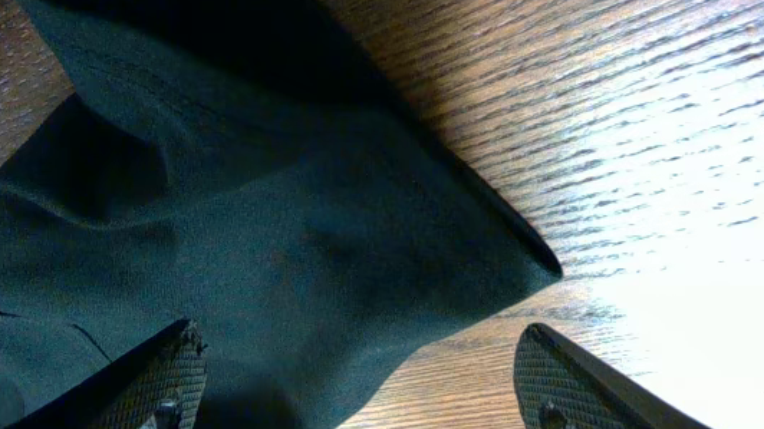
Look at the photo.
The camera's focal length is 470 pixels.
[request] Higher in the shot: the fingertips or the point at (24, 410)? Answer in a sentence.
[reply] The fingertips are higher in the shot.
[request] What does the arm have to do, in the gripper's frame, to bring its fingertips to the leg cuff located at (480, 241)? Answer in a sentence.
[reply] In the tool frame, the leg cuff located at (480, 241) is offset from the fingertips by 27 mm right, 14 mm up and 17 mm forward.
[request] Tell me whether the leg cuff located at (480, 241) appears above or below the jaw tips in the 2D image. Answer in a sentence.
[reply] In the 2D image, the leg cuff located at (480, 241) is above the jaw tips.
